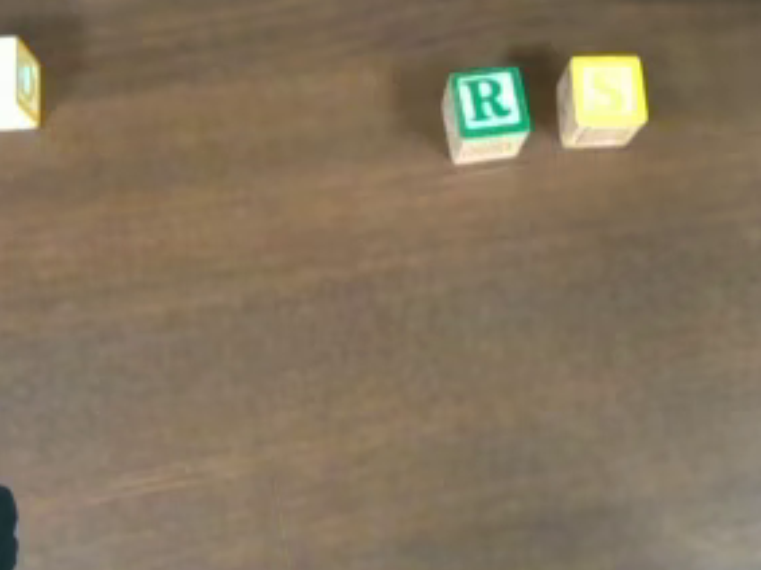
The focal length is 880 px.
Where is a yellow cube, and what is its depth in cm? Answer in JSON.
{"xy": [601, 87], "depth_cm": 36.7}
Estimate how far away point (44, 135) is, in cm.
37.0
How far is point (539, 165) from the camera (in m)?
0.388
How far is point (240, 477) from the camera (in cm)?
34.1
